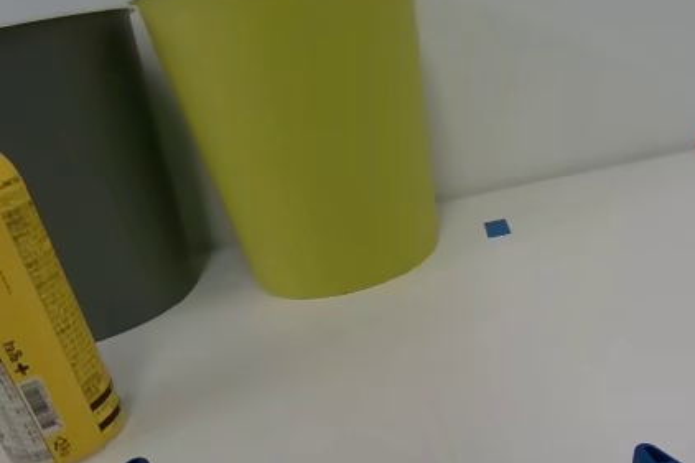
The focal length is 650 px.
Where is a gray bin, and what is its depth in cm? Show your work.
Location: (81, 167)
Edge pixels: (36, 22), (173, 305)
Apparent span = sqrt((173 - 36)**2 + (305 - 22)**2) = 314 px
Physical span ~ 22.7 cm
Distance from the camera = focal length * physical span / apparent span = 650 * 22.7 / 314 = 47.0 cm
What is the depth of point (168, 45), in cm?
42.1
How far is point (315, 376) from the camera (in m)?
0.384
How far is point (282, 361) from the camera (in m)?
0.407
